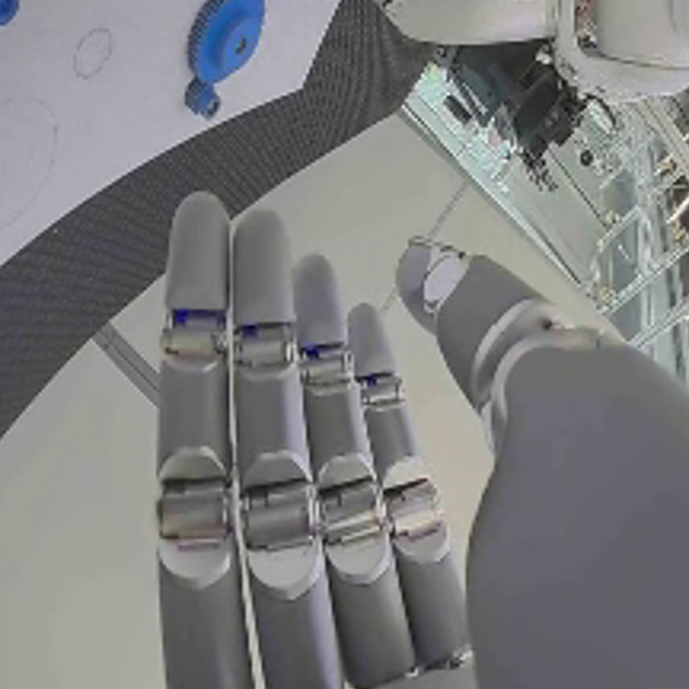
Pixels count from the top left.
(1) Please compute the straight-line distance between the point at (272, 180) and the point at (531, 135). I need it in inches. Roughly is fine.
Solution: Approx. 69in.
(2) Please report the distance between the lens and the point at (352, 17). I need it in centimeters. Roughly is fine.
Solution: Approx. 43cm.
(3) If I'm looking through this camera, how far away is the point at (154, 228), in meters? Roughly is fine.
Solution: Approx. 0.40m.
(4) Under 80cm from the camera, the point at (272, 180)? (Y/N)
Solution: Y.
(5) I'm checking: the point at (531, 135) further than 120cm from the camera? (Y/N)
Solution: Y.
